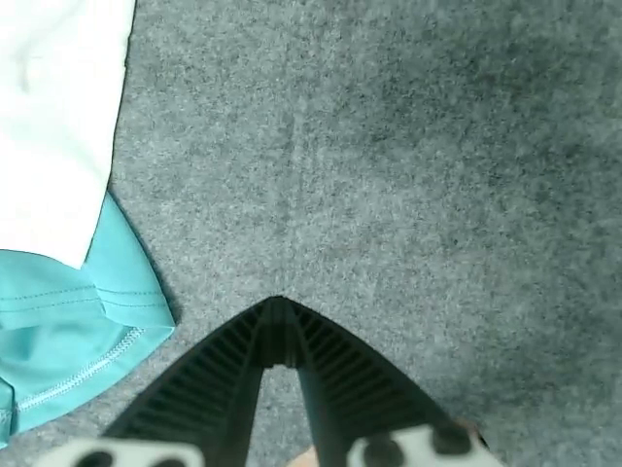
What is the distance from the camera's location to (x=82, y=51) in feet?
0.651

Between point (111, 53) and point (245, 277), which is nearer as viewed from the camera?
point (111, 53)

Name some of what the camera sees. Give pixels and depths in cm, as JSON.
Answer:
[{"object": "teal shirt", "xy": [68, 331], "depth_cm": 24.1}, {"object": "white shirt", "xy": [53, 126], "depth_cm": 20.5}]

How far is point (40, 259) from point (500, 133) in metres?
0.235

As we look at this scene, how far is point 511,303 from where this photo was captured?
232 millimetres

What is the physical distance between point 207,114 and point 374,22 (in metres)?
0.087

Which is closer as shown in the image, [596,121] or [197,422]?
[197,422]

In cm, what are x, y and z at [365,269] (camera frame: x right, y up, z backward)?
(3.0, -1.8, -22.9)

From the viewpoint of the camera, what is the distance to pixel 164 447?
7.9 centimetres

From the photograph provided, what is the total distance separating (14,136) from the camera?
0.201 m

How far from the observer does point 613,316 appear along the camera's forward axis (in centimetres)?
23.3

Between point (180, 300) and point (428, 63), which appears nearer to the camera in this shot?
point (428, 63)

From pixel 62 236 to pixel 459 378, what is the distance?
0.222 meters

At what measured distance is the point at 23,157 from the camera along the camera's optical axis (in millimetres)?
205

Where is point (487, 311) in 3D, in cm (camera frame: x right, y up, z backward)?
(9.5, -4.1, -23.4)

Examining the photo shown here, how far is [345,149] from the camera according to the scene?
0.698ft

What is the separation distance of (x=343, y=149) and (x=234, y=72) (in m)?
0.062

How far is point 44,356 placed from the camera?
0.246 m
